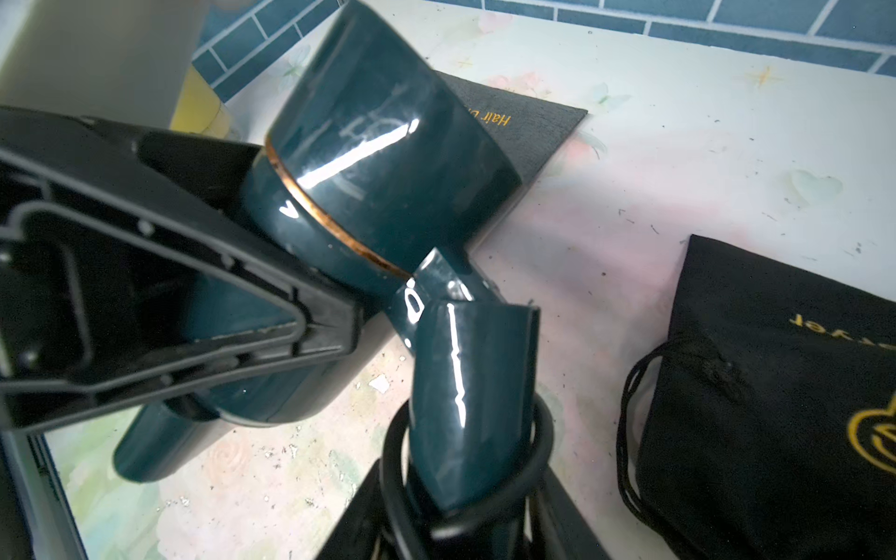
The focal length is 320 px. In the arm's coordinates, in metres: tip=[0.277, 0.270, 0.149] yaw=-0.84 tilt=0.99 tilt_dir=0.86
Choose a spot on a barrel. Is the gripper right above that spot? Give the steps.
Barrel: at (387, 145)
Spot straight below the gripper: (454, 469)
Gap right in the image ≈ -0.005 m
Gap up in the image ≈ 0.058 m
Image right, in the arm's axes = (cos(yaw), sin(yaw)) = (cos(-0.84), sin(-0.84)) = (0.667, -0.745)
Image up, in the arm's axes = (-sin(yaw), cos(yaw)) = (0.745, 0.667)
Move = gap right · image right + gap up · image up = -0.005 · (0.667, -0.745) + 0.058 · (0.745, 0.667) = (0.040, 0.042) m
New position = tip + move = (0.277, 0.270) + (0.040, 0.042) = (0.317, 0.312) m
Length of the move = √(0.040² + 0.042²) = 0.058 m
Lined up (within 0.02 m)? 0.058 ≥ 0.02, so no
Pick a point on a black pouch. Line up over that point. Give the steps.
Black pouch: at (776, 387)
Spot straight below the gripper: (454, 469)
Gap right in the image ≈ 0.143 m
Gap up in the image ≈ 0.035 m
Image right, in the arm's axes = (cos(yaw), sin(yaw)) = (cos(-0.84), sin(-0.84)) = (0.667, -0.745)
Image up, in the arm's axes = (-sin(yaw), cos(yaw)) = (0.745, 0.667)
Move = gap right · image right + gap up · image up = 0.143 · (0.667, -0.745) + 0.035 · (0.745, 0.667) = (0.121, -0.083) m
New position = tip + move = (0.277, 0.270) + (0.121, -0.083) = (0.398, 0.187) m
Length of the move = √(0.121² + (-0.083)²) = 0.147 m
Lined up already (within 0.02 m)? 0.147 ≥ 0.02, so no
